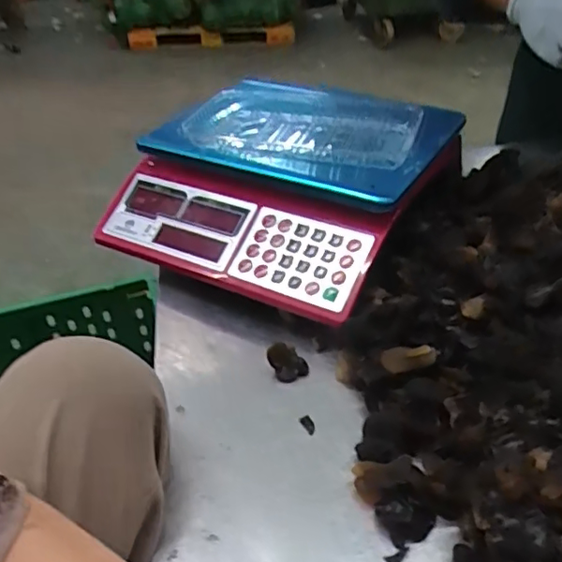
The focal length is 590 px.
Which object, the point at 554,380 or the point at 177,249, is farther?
the point at 177,249

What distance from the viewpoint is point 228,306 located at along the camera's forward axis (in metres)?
0.558

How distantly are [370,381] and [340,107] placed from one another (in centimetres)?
31.1

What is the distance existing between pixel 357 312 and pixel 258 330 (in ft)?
0.332

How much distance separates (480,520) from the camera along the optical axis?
1.106 feet

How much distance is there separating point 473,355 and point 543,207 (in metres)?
0.132

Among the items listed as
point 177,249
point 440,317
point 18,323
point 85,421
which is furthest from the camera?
point 18,323

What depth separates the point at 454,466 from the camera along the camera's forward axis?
1.242 ft

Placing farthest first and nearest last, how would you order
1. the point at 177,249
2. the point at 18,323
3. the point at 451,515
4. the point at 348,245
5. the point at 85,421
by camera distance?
the point at 18,323 > the point at 177,249 > the point at 348,245 > the point at 451,515 > the point at 85,421

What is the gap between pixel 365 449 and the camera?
427 millimetres

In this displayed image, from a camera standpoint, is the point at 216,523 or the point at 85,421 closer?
the point at 85,421

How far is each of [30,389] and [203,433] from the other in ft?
0.478

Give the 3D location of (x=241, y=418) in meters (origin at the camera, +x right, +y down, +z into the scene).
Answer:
(-0.031, 0.108, 0.463)

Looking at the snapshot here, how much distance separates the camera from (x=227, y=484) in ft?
1.357

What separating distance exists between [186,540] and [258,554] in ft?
0.155

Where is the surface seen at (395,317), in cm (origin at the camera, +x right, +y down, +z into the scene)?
(9.3, 3.0, 47.5)

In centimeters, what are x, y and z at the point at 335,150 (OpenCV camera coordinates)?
(5.3, -12.6, 56.3)

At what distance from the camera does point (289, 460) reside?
426mm

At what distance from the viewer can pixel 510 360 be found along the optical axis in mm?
416

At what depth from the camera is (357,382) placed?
46.8cm

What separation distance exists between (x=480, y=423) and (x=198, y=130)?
0.367 meters

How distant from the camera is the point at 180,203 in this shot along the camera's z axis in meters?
0.605

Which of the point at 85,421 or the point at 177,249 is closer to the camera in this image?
the point at 85,421
